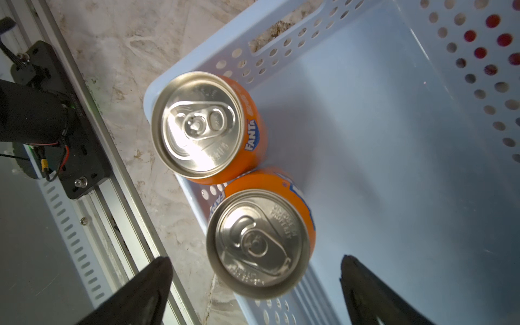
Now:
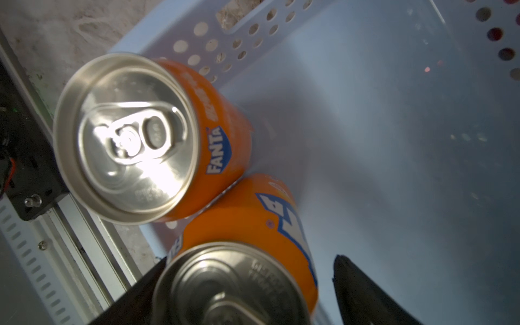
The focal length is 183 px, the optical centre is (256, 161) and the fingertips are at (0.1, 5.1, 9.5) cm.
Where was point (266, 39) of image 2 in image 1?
[281, 59]
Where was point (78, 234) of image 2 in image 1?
[114, 214]
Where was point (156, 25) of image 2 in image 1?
[208, 50]
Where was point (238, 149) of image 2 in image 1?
[262, 138]
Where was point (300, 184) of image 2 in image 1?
[304, 175]
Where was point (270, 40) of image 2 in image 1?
[284, 60]
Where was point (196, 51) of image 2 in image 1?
[231, 67]
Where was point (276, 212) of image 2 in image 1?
[288, 180]
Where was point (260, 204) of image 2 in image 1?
[277, 175]
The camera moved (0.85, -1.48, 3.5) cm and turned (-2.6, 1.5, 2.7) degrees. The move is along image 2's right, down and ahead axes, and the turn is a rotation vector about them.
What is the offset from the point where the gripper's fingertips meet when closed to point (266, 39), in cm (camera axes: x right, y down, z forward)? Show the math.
In image 1: (281, 59)
Lens distortion: small
With the camera's turn undone = (281, 59) rotated by (2.6, -1.5, -2.7) degrees = (272, 47)
Disparity in y = 47 - 39 = 8 px, too small to triangulate
Estimated depth ≈ 14.5 cm
Right of the camera ≈ 0.8 cm
Down from the camera ≈ -9.0 cm
Offset = (right, down, depth) - fingertips = (0.8, -9.0, 14.5) - (0.1, 5.1, 9.5) = (0.7, -14.1, 5.0) cm
If I closed now, would that point be between the fingertips? no
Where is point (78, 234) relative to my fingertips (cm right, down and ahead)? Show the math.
In image 1: (114, 214)
Lens distortion: small
With the camera's turn undone = (114, 214) rotated by (2.6, -1.5, -2.7) degrees = (111, 213)
Disparity in x = 111 - 78 = 33 px
Pixels from centre = 111 - 256 = -145 px
Depth = (focal length · move right - pixels from centre · move ahead) / disparity = (183 · 0.85 - (-145) · 3.5) / 33 = (155.55 - (-507.5)) / 33 = 663.05 / 33 = 20.1 cm
Right of the camera ≈ -19.5 cm
Down from the camera ≈ 7.5 cm
Offset = (right, down, depth) - fingertips = (-19.5, 7.5, 20.1) - (0.1, 5.1, 9.5) = (-19.6, 2.4, 10.6) cm
If I closed now, would that point be between the fingertips? no
